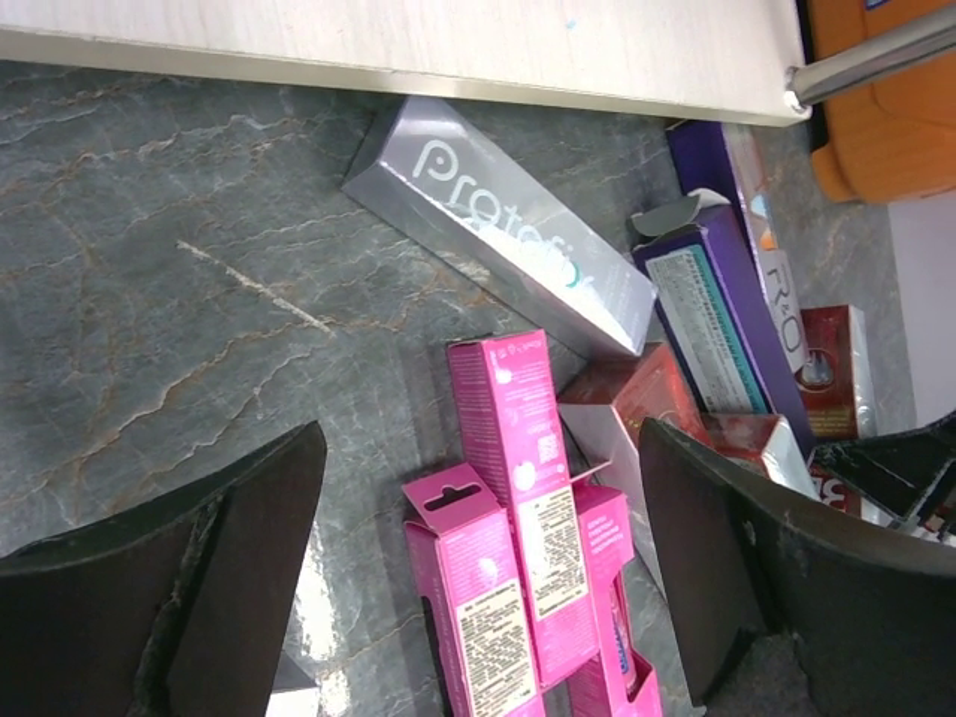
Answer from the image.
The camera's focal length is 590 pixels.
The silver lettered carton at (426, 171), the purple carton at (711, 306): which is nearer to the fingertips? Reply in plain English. That would be the silver lettered carton.
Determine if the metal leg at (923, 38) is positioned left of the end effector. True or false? False.
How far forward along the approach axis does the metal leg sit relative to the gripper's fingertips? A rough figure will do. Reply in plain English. Close to 26 centimetres.
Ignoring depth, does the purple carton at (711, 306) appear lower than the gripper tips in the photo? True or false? False.
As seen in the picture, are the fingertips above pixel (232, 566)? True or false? True.
